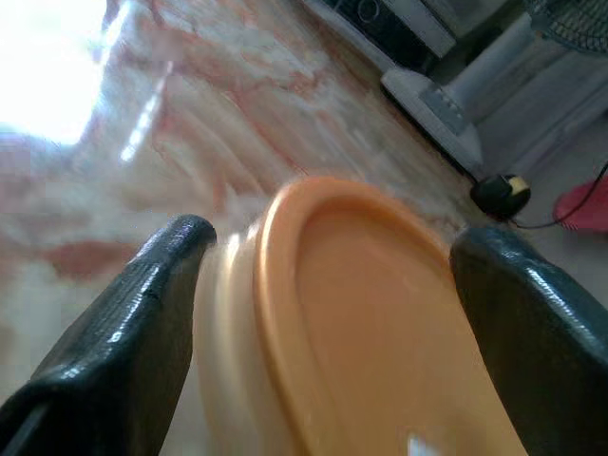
I'm trying to figure out if point (353, 178) or point (300, 373) is closer to the camera. Which? Tell me briefly. -> Comparing point (353, 178) and point (300, 373), the smaller distance from the camera belongs to point (300, 373).
how far apart point (464, 24) and point (300, 373)
Measure in millimetres. Tell me briefly. -> The 3D distance between point (464, 24) and point (300, 373) comes to 1096 millimeters.
Let me check the distance from point (346, 224) to point (353, 178). Measure in millimetres. Tell me briefly. -> From point (346, 224) to point (353, 178) it is 164 millimeters.
How much distance separates the camera from point (311, 370)? Measure in millimetres. Tell me briefly. -> Point (311, 370) is at a depth of 83 millimeters.
At what distance from the camera does point (525, 337) appear? Measure in millimetres. Tell me briefly. -> From the lens, point (525, 337) is about 72 millimeters away.
How far back from the lens is point (346, 224)? Measure in millimetres. Tell me briefly. -> In this image, the depth of point (346, 224) is roughly 153 millimeters.
Does point (464, 24) lie farther from the camera than point (102, 102)? -> yep
What is the true 3D distance from point (102, 102) to point (311, 370)? Measure in millimetres. Tell me briefly. -> In the real scene, point (102, 102) and point (311, 370) are separated by 153 millimeters, point to point.
